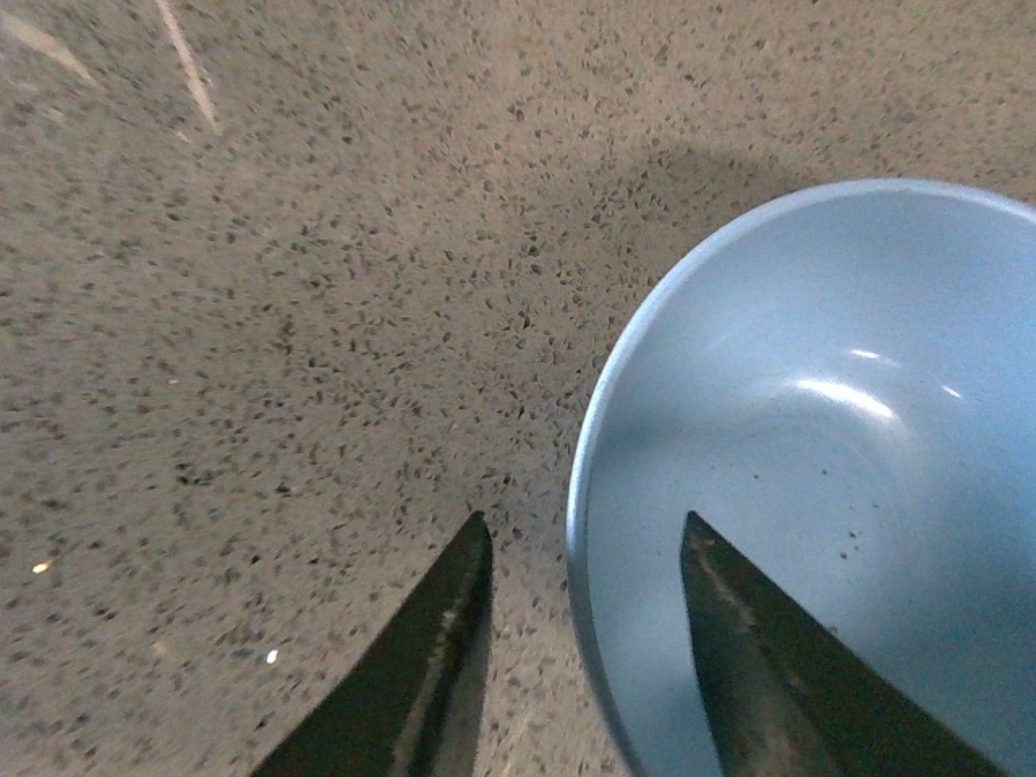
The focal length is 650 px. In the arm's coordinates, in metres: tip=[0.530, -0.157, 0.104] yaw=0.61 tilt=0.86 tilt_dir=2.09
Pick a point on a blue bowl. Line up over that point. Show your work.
Blue bowl: pixel (811, 470)
Going straight down, the gripper lands at: (573, 534)
Gap right in the picture: about 0.068 m
Gap up in the picture: about 0.023 m
Picture right, in the arm's axes = (cos(yaw), sin(yaw)) = (cos(0.61), sin(0.61)) = (0.820, 0.573)
Picture up, in the arm's axes = (-sin(yaw), cos(yaw)) = (-0.573, 0.820)
Move = gap right * picture right + gap up * picture up = 0.068 * (0.820, 0.573) + 0.023 * (-0.573, 0.820) = (0.043, 0.058) m
New position = tip + move = (0.530, -0.157) + (0.043, 0.058) = (0.573, -0.099) m
Length of the move = sqrt(0.043^2 + 0.058^2) = 0.072 m
Lined up before moving (within 0.02 m)? 0.072 >= 0.02, so no
